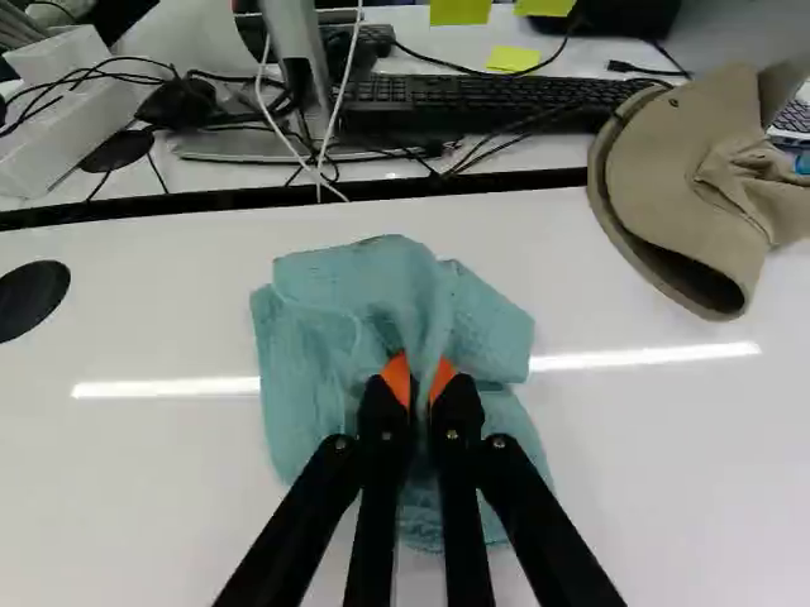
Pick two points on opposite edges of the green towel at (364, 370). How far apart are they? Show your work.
Real size: about 17.6 cm
Edge pixels: (260, 381), (530, 353)
Size in pixels = sqrt((530 - 260)^2 + (381 - 353)^2) = 271 px
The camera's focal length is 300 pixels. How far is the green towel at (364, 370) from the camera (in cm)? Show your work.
Distance from the camera = focal length * real size / size in pixels = 300 * 17.6 / 271 = 19.5 cm
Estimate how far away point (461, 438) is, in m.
0.12
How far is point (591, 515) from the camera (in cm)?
17.4
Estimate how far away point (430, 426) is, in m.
0.12
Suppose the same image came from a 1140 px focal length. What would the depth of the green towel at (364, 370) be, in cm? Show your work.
Distance from the camera = focal length * real size / size in pixels = 1140 * 17.6 / 271 = 74.0 cm
